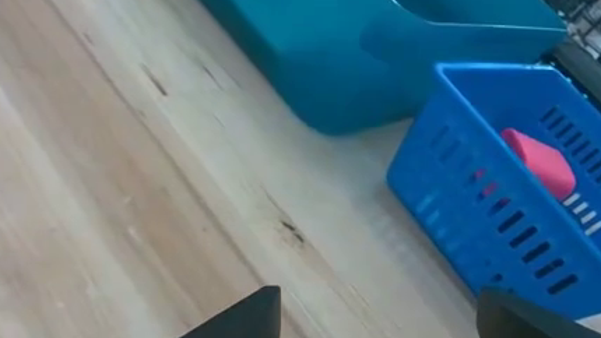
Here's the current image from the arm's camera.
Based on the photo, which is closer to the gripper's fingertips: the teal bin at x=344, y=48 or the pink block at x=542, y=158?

the teal bin

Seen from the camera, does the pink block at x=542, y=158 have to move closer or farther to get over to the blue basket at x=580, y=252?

closer

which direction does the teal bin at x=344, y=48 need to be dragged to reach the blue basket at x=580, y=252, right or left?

right

